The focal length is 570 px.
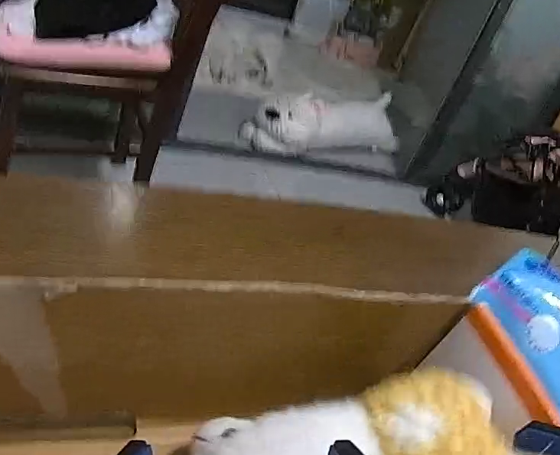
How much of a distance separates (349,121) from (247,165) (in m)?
0.52

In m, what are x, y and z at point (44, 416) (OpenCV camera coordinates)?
(-0.082, 0.064, 0.180)

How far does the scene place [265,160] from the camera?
2.06m

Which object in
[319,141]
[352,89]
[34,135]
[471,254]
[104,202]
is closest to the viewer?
[104,202]

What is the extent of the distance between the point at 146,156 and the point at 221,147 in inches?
26.24

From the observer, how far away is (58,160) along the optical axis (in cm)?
158.6

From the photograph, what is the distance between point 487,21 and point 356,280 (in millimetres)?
2028

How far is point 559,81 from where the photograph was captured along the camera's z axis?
7.247ft

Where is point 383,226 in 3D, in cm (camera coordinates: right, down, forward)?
(7.3, -0.1, 40.0)

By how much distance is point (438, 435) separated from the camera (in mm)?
179

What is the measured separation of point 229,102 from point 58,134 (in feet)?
3.05

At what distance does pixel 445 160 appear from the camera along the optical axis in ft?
7.75

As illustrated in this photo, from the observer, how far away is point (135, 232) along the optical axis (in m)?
0.30

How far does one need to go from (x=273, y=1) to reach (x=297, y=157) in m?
1.54

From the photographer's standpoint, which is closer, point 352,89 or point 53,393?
point 53,393

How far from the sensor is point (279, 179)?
2.00m

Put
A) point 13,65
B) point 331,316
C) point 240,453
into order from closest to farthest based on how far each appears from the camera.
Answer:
point 240,453 < point 331,316 < point 13,65

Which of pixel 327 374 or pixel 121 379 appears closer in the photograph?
pixel 121 379

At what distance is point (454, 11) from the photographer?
2963 millimetres

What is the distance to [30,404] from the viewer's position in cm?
17.4

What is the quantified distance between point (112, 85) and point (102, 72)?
0.04 m

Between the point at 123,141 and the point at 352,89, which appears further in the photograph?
the point at 352,89

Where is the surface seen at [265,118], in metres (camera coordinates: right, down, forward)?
(-0.049, -0.404, 2.085)
